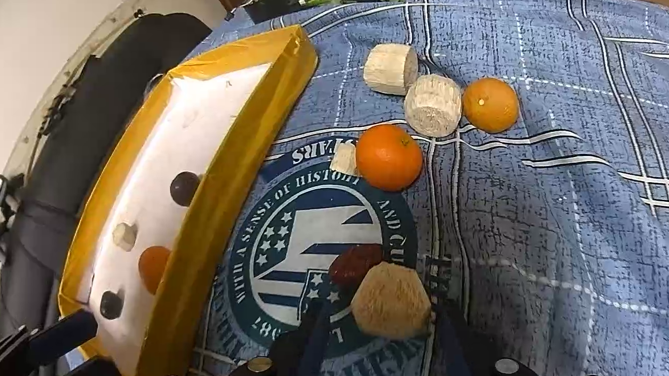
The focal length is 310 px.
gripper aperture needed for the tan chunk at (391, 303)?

2.9 cm

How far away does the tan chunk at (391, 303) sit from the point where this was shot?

11.2 cm

